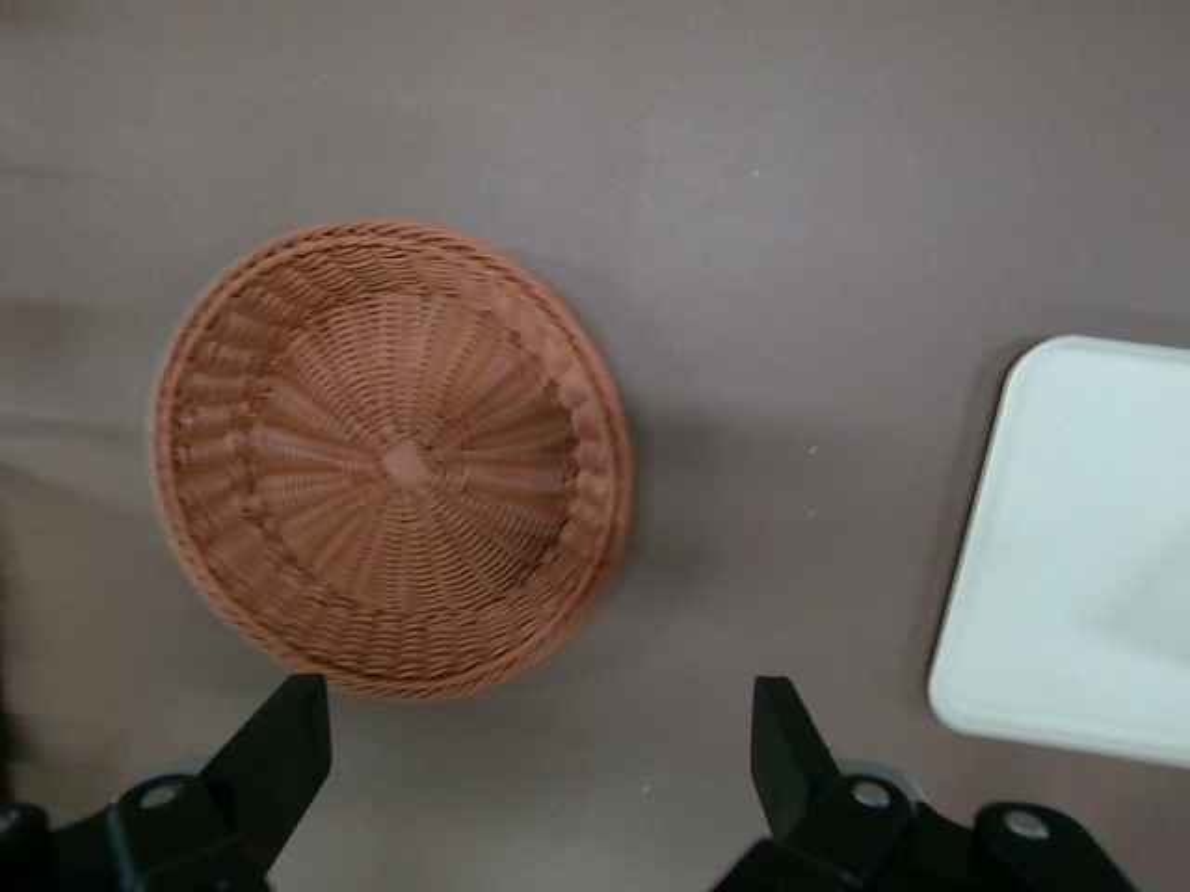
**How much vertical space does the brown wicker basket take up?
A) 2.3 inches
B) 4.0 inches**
A) 2.3 inches

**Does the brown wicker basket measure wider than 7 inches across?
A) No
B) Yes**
B) Yes

